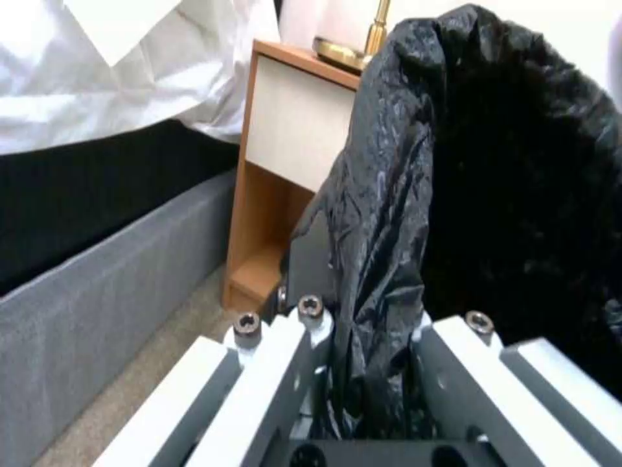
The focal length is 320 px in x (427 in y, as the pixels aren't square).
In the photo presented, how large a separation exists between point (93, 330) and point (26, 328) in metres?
0.101

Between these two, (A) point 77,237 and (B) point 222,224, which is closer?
(A) point 77,237

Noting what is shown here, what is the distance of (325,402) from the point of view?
0.313 feet

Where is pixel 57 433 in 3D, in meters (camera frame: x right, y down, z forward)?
(-0.362, 0.218, 0.446)

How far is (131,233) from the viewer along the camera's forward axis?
51.7 centimetres

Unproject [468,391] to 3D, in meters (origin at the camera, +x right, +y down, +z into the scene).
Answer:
(0.036, 0.028, 0.072)

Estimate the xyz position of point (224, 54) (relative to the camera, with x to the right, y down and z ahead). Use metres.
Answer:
(-0.116, -0.180, 0.428)

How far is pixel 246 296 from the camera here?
0.721 meters

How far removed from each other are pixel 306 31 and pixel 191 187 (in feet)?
1.472

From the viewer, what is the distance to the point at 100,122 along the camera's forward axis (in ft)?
1.126

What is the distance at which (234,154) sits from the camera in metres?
0.797

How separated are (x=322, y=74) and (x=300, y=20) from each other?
40.5 cm

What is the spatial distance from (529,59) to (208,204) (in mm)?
627

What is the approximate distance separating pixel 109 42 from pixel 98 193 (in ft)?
0.764

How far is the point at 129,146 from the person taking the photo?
477 mm

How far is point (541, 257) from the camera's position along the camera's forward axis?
0.589 feet

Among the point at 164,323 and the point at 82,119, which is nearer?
the point at 82,119

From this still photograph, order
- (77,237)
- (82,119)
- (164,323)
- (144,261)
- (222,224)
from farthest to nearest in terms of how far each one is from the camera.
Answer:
(222,224) > (164,323) > (144,261) > (77,237) > (82,119)

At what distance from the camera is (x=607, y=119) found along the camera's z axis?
150 mm

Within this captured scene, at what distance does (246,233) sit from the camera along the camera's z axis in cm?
71.6

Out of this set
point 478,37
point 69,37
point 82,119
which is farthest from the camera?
point 82,119

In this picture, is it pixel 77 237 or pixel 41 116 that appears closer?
pixel 41 116

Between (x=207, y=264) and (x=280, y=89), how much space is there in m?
0.373
